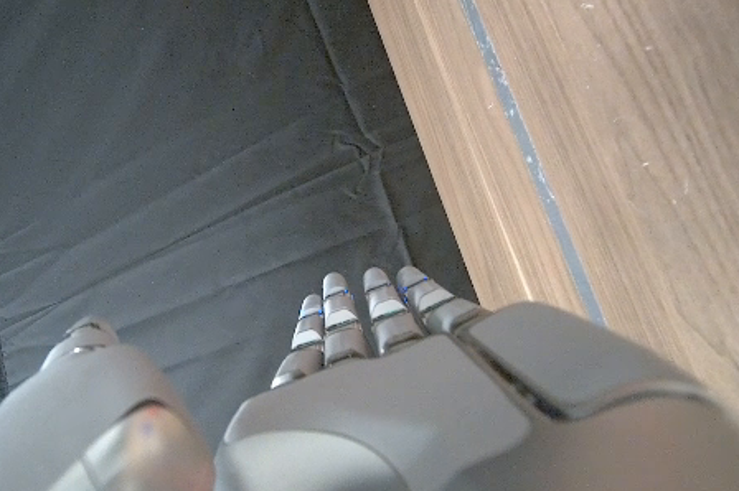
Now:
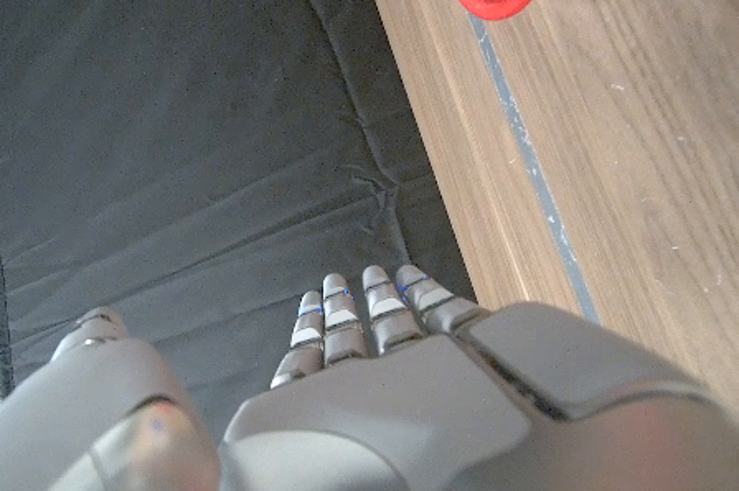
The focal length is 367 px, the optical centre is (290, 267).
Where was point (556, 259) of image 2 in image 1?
[535, 199]
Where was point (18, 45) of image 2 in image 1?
out of view
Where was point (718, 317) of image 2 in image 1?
[685, 226]
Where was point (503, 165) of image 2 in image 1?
[483, 112]
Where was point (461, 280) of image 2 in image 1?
[446, 240]
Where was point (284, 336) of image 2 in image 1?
[274, 308]
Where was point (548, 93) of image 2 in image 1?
[522, 25]
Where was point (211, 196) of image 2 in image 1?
[195, 170]
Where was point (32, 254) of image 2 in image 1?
[15, 239]
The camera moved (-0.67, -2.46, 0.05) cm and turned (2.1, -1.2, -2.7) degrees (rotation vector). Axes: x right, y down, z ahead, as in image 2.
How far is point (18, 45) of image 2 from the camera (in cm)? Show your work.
Match in image 1: out of view, so can't triangulate
Estimated depth ≈ 82.9 cm
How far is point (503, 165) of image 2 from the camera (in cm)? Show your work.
Match in image 1: (483, 112)
Lens distortion: small, but non-square pixels can throw off triangulation
Estimated depth ≈ 34.2 cm
